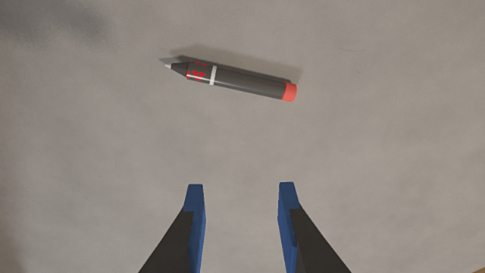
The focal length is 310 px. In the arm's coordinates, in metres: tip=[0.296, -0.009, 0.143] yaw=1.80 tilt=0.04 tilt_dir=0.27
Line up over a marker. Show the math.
Marker: at (236, 80)
Going straight down, the gripper lands at: (238, 90)
Offset right in the picture ≈ -0.001 m
Offset up in the picture ≈ 0.008 m
Picture right, in the arm's axes = (cos(yaw), sin(yaw)) = (cos(1.80), sin(1.80)) = (-0.227, 0.974)
Picture up, in the arm's axes = (-sin(yaw), cos(yaw)) = (-0.974, -0.227)
Move = offset right × picture right + offset up × picture up = -0.001 × (-0.227, 0.974) + 0.008 × (-0.974, -0.227) = (-0.008, -0.003) m
Goal = tip + move = (0.296, -0.009) + (-0.008, -0.003) = (0.288, -0.012) m
Length of the move = √((-0.008)² + (-0.003)²) = 0.009 m
Lined up already (within 0.02 m)? 0.009 < 0.02, so yes
